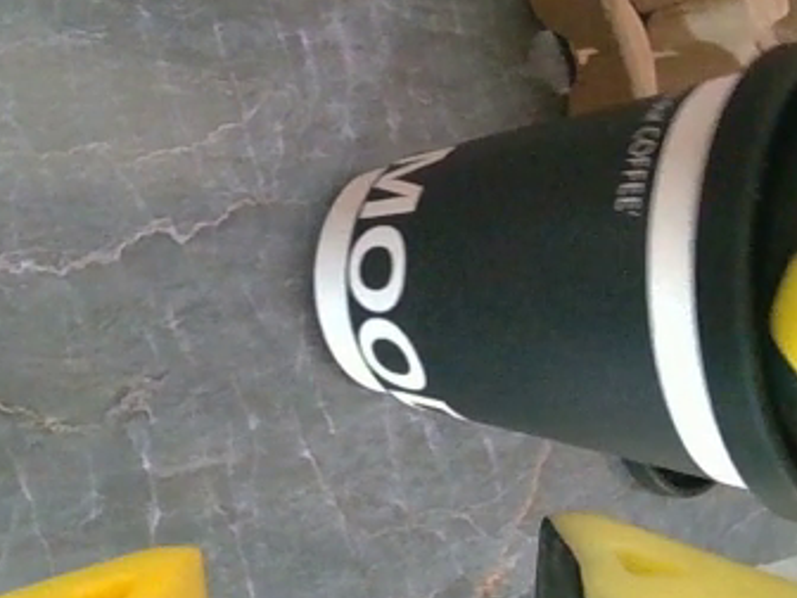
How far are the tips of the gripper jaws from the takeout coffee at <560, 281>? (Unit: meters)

0.087 meters

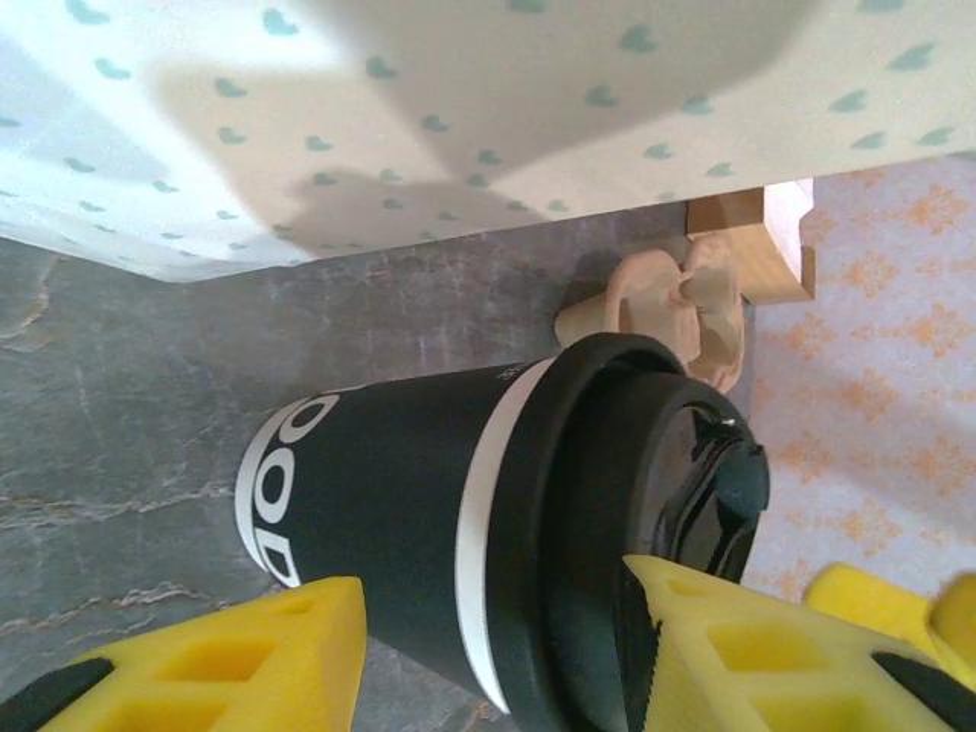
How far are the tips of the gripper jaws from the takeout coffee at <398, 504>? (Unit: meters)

0.030 meters

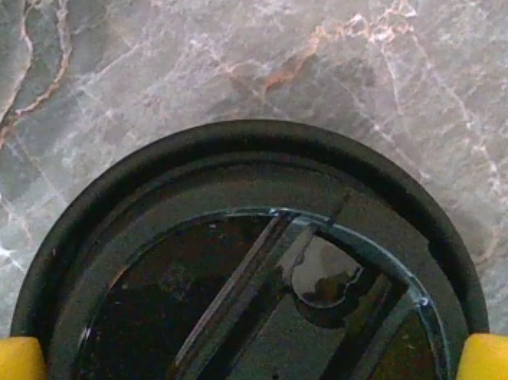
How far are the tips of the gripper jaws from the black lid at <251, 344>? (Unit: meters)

0.004 meters

